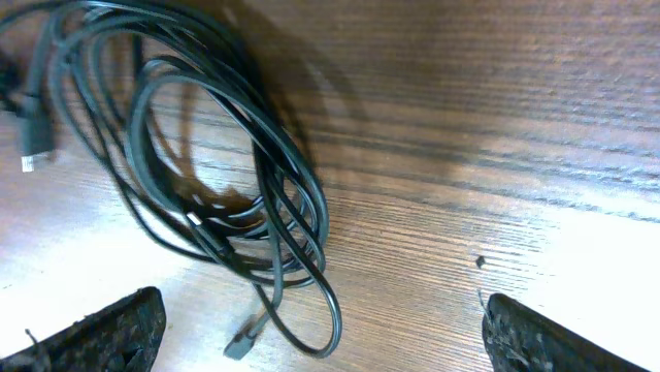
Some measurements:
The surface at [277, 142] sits 4.8in from the camera.
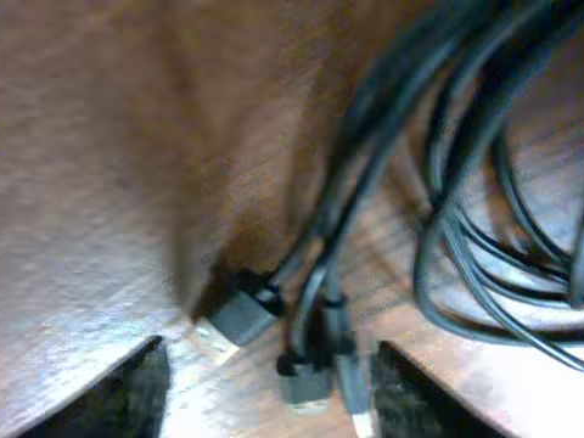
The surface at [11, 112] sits 3.1in from the camera.
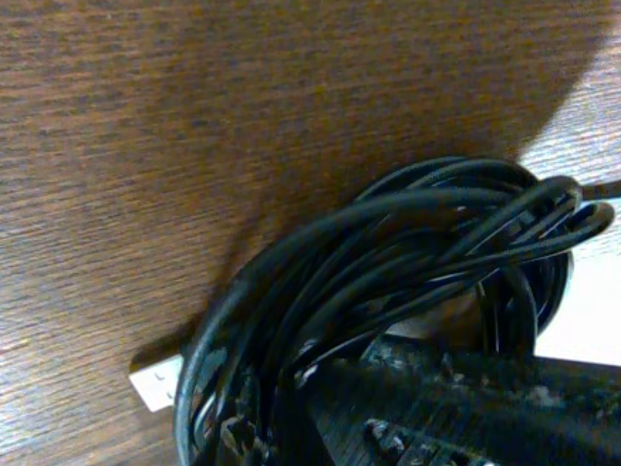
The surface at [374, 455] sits 3.7in from the camera.
